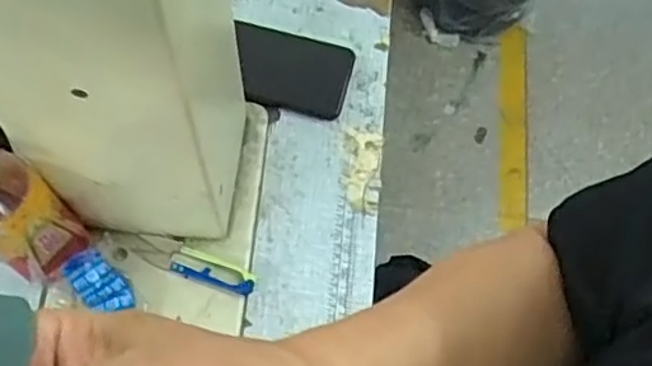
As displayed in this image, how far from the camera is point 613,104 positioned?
5.053 ft

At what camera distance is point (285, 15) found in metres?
0.78

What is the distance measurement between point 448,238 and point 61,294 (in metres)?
0.97

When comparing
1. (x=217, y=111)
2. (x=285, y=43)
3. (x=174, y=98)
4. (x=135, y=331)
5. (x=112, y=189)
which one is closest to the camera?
(x=135, y=331)

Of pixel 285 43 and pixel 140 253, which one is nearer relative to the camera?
pixel 140 253

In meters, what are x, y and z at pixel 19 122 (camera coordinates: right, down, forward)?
(-0.210, -0.041, 0.503)

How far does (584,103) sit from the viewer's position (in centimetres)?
154.6

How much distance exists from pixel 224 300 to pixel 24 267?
17.2 centimetres

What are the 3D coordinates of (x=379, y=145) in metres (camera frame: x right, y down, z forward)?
(0.054, -0.038, 0.733)

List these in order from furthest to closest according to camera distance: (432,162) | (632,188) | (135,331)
1. (432,162)
2. (632,188)
3. (135,331)

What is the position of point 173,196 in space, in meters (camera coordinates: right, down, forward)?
(-0.127, 0.011, 0.606)

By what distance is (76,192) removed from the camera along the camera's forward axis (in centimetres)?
61.1

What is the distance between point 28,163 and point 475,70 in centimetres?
118.8

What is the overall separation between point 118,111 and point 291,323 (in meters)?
0.28

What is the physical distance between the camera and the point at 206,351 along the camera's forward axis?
23.3 cm

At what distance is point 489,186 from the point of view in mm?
1510

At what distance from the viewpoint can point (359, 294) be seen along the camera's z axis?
2.233ft

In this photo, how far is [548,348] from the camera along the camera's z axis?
1.135 feet

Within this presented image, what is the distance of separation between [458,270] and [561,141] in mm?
1242

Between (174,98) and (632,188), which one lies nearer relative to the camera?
(632,188)

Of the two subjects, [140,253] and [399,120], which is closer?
[140,253]

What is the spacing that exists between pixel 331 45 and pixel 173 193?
0.26 metres

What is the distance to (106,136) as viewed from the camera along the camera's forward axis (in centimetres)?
50.5
